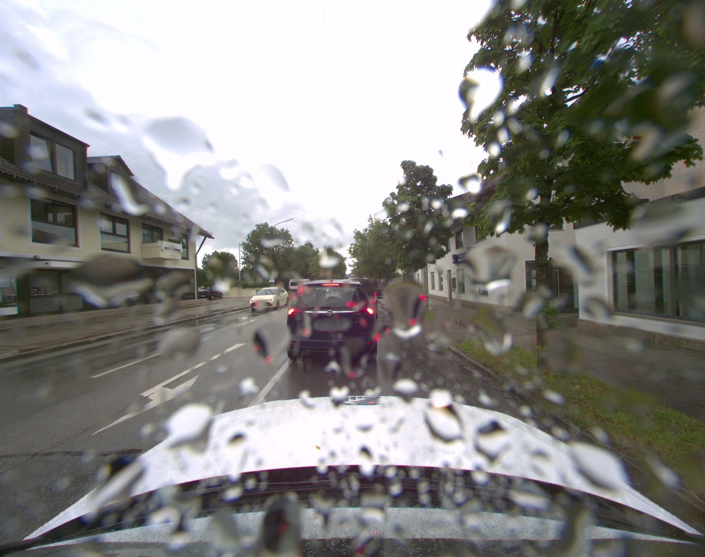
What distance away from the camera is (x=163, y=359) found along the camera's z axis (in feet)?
20.9

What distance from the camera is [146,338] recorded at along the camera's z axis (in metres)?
9.52

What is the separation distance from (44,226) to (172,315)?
804 centimetres

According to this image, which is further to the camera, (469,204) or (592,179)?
(469,204)

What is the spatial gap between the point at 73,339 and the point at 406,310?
13.3 m

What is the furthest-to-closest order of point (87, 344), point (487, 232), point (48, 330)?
1. point (48, 330)
2. point (87, 344)
3. point (487, 232)

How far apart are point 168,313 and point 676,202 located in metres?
21.5

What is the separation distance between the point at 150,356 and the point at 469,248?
13.9m

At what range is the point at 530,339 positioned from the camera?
7488mm

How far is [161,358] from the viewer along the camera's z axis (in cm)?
643

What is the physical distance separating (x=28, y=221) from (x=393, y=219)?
16986 millimetres

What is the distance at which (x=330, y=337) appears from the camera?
17.7 feet

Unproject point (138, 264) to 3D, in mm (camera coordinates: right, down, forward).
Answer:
(-14230, -894, 19972)

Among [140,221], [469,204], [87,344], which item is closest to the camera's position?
[469,204]

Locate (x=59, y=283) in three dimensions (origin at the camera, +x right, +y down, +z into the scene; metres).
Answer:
(-14.23, 0.26, 14.63)

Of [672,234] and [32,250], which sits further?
[32,250]

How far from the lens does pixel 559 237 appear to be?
42.5ft

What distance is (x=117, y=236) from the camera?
18.5m

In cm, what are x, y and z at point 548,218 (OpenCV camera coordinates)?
(289, -87, 446)

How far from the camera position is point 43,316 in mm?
13707

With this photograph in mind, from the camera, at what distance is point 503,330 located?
9176 mm

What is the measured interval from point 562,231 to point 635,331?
286 inches

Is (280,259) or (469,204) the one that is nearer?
(469,204)
